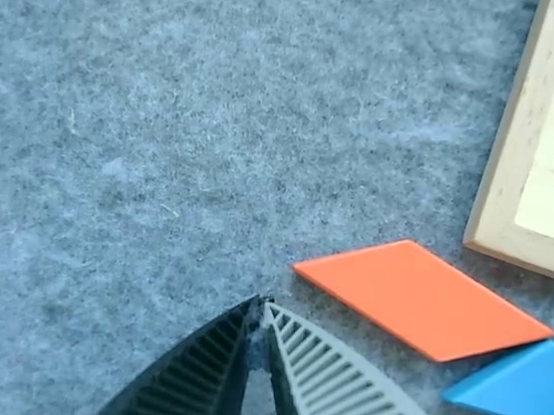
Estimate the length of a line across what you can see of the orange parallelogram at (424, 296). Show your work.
Physical span ≈ 2.4 cm
Opposite edges: (398, 338), (446, 263)
Apparent span = √((446 - 398)² + (338 - 263)²) = 89 px
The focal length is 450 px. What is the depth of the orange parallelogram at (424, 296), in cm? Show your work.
Depth = focal length × physical span / apparent span = 450 × 2.4 / 89 = 12.1 cm
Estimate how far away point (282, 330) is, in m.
0.112
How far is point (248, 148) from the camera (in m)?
0.135
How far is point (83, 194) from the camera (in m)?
0.133
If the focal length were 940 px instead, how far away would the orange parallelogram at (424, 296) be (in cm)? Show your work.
Depth = focal length × physical span / apparent span = 940 × 2.4 / 89 = 25.3 cm
